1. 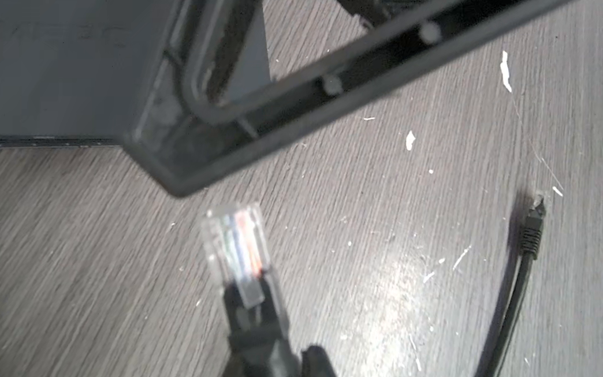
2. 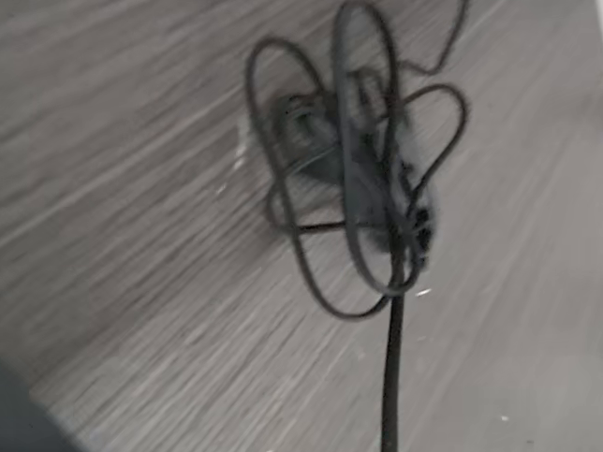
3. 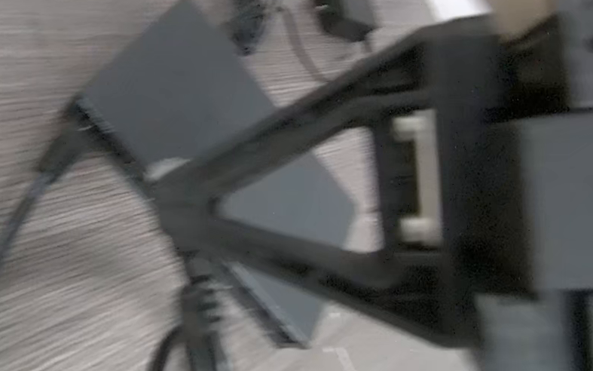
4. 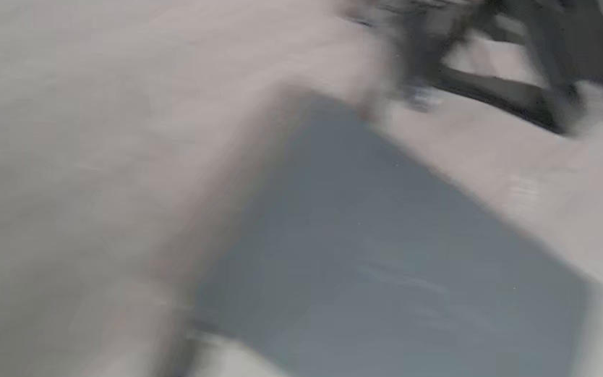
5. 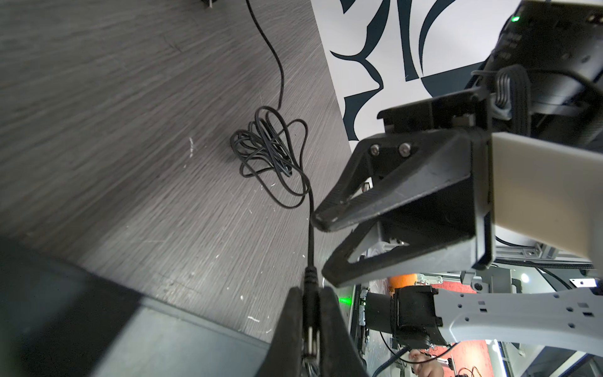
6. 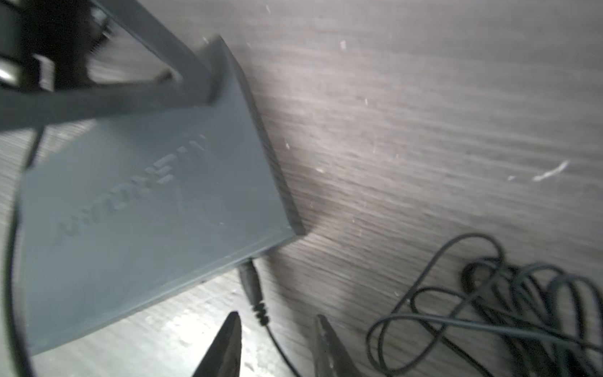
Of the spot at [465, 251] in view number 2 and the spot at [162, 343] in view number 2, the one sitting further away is the spot at [465, 251] in view number 2.
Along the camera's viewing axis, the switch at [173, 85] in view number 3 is 0.242 meters out.
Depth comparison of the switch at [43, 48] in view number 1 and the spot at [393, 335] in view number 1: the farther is the spot at [393, 335] in view number 1.
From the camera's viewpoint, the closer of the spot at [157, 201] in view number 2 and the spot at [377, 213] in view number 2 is the spot at [157, 201] in view number 2.
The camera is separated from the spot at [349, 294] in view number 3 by 0.123 meters.
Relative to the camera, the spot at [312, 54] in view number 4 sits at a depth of 0.251 meters.
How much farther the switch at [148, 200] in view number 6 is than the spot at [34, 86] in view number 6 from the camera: 0.039 meters.
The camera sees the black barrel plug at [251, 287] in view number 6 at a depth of 0.108 meters.
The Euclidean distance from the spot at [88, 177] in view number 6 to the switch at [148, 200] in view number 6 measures 0.048 meters.
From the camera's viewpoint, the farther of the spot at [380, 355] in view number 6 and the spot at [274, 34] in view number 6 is the spot at [274, 34] in view number 6.
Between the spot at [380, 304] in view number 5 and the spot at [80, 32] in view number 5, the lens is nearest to the spot at [80, 32] in view number 5.
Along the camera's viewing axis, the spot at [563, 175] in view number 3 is 0.089 meters out.
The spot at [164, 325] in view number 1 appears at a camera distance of 0.184 meters.
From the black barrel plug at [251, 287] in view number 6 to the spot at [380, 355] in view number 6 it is 0.060 meters.
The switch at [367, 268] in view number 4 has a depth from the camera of 0.199 meters.
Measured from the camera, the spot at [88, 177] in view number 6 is 0.127 meters away.
